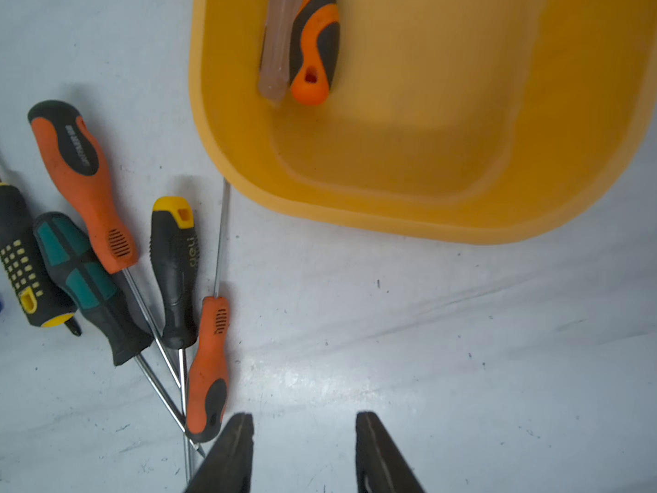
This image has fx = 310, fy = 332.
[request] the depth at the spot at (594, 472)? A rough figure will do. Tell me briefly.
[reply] 188 millimetres.
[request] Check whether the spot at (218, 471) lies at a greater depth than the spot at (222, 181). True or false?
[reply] False
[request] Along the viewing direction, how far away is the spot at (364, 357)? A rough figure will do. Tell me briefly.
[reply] Approximately 192 millimetres.
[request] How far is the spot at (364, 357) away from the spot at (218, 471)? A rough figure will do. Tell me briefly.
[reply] About 135 millimetres apart.
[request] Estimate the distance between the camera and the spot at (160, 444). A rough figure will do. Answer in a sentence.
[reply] Its depth is about 207 millimetres.
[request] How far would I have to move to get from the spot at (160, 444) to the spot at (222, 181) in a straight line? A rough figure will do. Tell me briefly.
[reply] Somewhere around 177 millimetres.
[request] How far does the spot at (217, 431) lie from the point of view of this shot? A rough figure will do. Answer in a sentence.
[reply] I'd estimate 187 millimetres.
